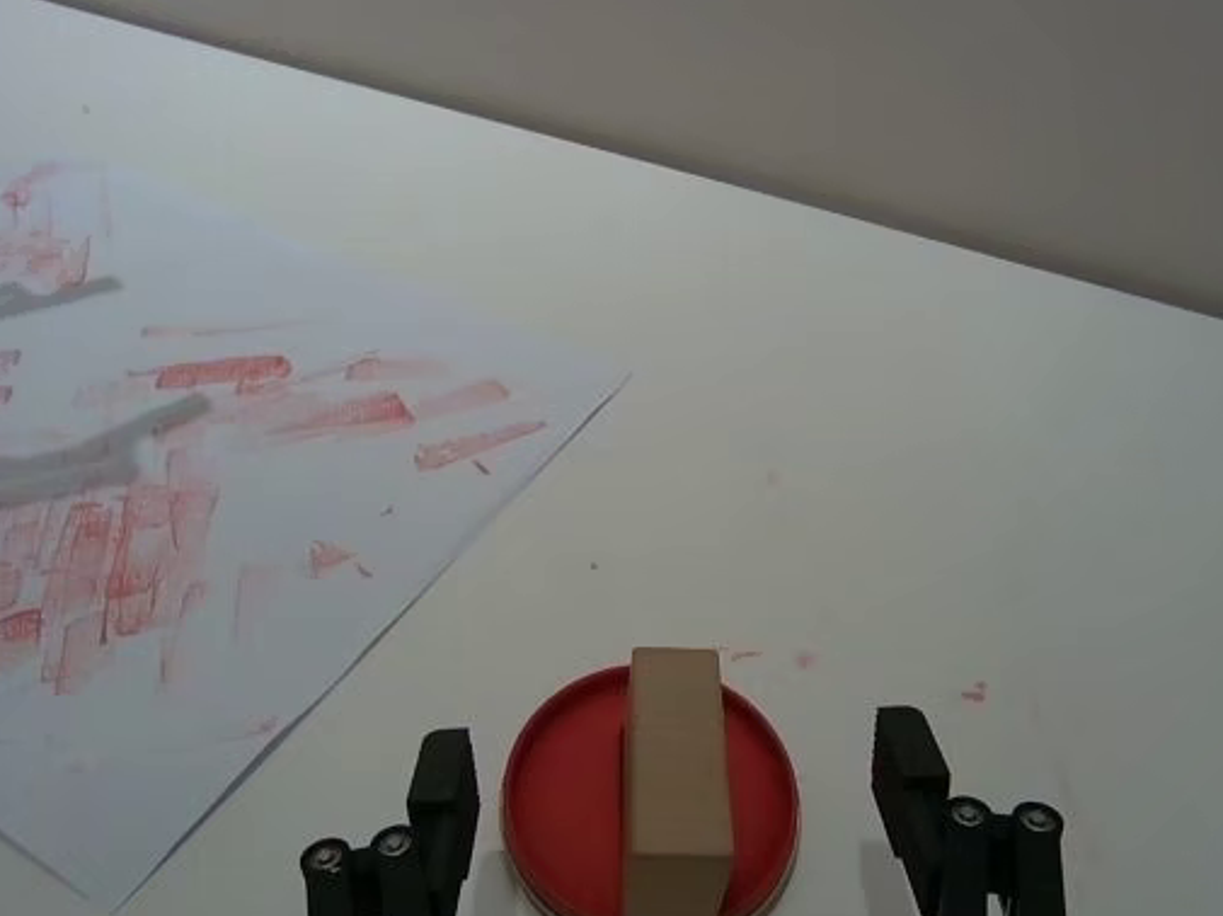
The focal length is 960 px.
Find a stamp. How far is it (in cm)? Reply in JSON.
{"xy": [674, 781], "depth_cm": 18.0}
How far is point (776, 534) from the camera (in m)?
0.282
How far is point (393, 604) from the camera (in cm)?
25.4
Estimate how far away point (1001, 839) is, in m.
0.149
